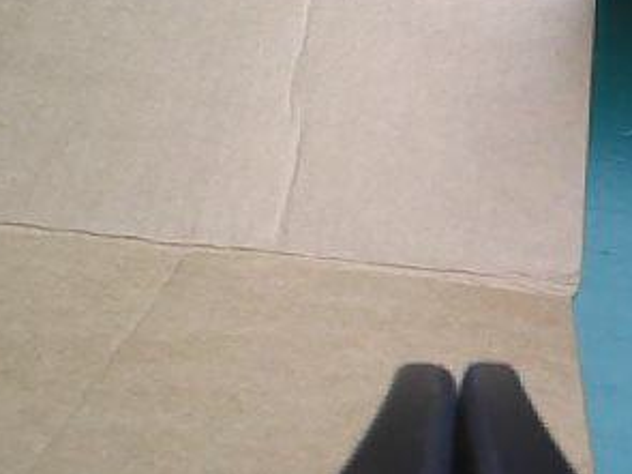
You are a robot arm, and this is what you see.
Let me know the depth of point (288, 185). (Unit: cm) 26.9
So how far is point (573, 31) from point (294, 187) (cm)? 8.9
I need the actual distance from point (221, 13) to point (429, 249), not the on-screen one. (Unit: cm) 8.9
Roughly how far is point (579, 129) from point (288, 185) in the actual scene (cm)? 7.7
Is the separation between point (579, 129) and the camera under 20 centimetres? no
